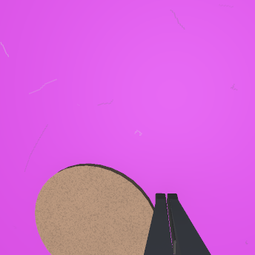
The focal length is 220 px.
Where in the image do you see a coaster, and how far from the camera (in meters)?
(93, 215), 0.149 meters

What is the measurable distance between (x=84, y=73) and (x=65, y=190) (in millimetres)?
77

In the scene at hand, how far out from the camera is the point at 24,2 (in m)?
0.133

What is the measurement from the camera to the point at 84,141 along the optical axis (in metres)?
0.143

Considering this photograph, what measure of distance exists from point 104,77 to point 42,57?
41 millimetres

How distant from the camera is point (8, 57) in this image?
14.4 cm

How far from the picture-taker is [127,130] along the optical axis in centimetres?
13.4

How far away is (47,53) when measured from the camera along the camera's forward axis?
0.137 metres

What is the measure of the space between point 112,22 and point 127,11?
10 millimetres

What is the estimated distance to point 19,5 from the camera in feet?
0.442

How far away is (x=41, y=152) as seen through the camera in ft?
0.503

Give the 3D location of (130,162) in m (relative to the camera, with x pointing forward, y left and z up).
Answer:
(0.138, -0.002, -0.022)

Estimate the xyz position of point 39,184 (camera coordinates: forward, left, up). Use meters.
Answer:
(0.160, 0.061, -0.040)

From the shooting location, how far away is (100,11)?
12.3cm
